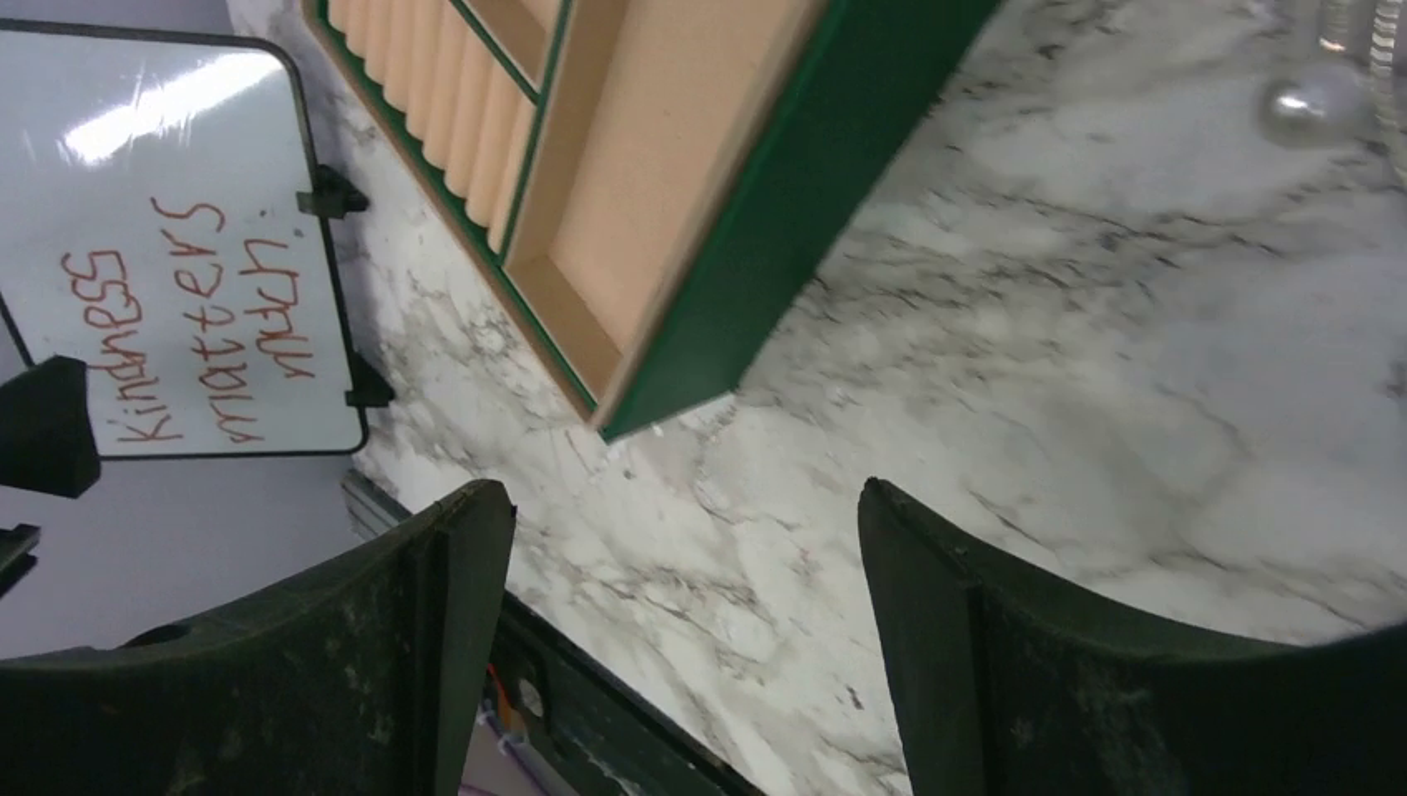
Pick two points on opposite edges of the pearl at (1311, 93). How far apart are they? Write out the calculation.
Real size ≈ 1.5 cm
Endpoints: (1305, 64), (1322, 145)
Apparent size = √((1322 - 1305)² + (145 - 64)²) = 83 px
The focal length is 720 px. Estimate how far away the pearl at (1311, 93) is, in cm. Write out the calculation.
Distance = focal length · real size / apparent size = 720 · 1.5 / 83 = 13.0 cm
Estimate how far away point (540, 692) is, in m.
0.50
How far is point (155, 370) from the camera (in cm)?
50.6
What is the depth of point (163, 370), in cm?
50.7
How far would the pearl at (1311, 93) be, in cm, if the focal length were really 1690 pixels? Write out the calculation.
Distance = focal length · real size / apparent size = 1690 · 1.5 / 83 = 30.5 cm
